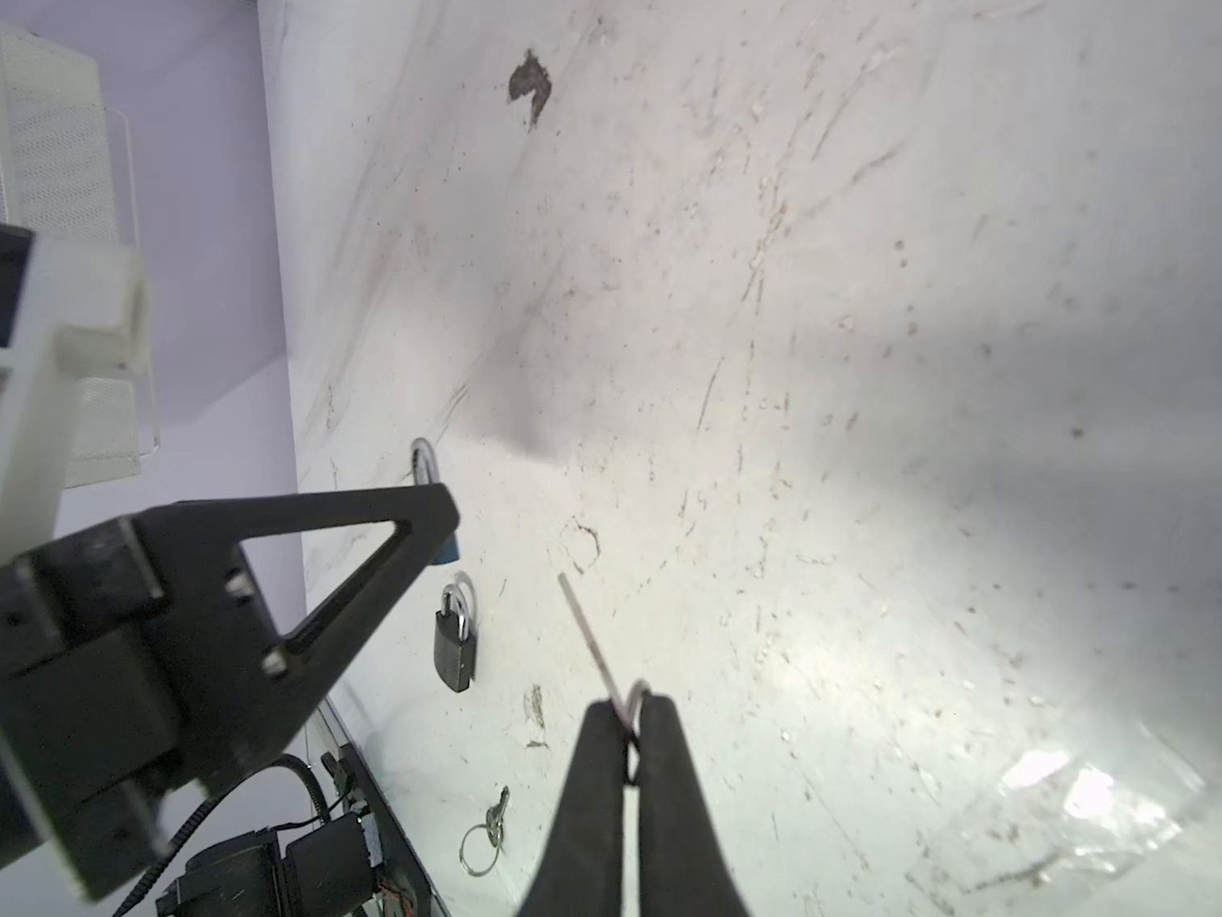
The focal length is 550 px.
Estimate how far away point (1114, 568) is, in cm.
9.4
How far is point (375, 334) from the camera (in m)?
0.376
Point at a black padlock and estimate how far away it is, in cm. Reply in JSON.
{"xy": [453, 627], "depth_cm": 29.4}
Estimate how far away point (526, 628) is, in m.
0.249
